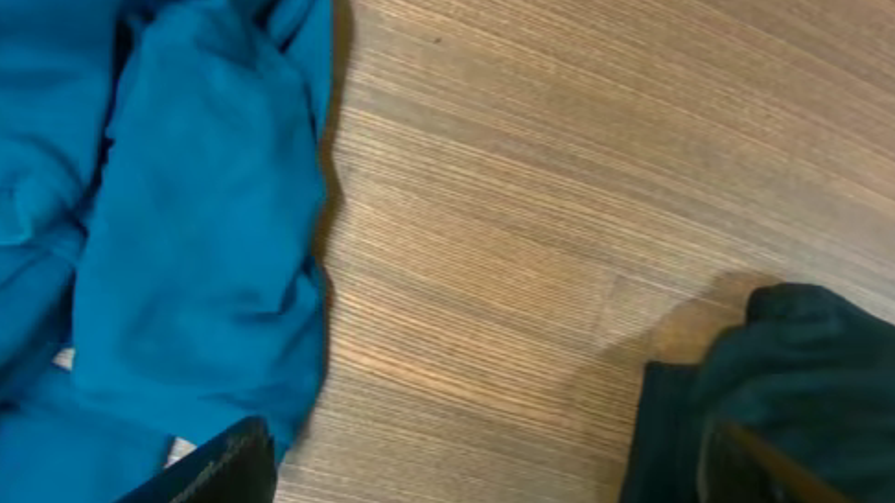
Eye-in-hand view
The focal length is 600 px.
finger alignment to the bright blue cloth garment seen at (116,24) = Left by 6.2 in, then up by 1.7 in
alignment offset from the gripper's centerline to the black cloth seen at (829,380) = Right by 7.3 in, then down by 5.6 in
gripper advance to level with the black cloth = 7.4 in
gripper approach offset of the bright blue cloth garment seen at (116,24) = 7.5 in
